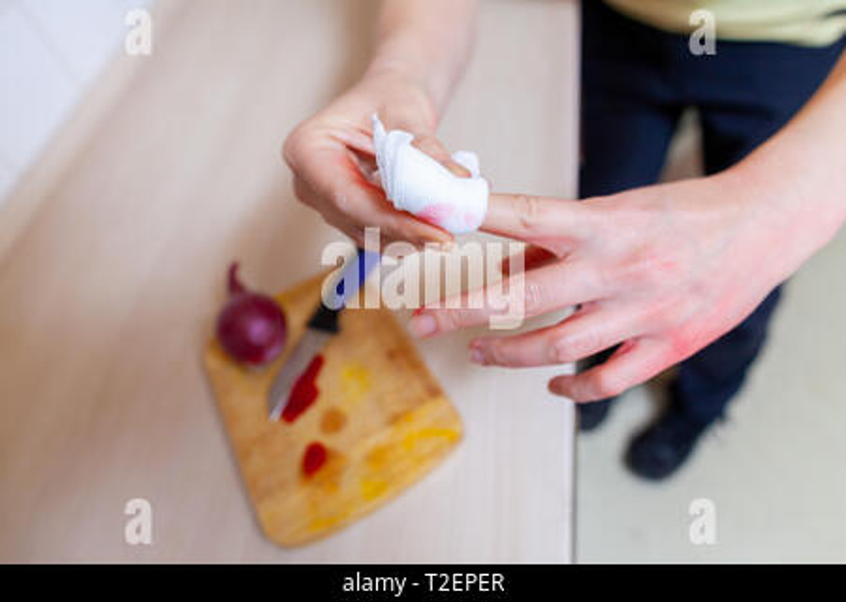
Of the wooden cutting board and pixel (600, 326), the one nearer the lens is pixel (600, 326).
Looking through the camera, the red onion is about 25.5 in away.
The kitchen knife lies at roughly 26.4 in from the camera.
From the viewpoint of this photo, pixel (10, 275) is 29.8 in away.
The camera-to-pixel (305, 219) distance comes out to 29.9 in.
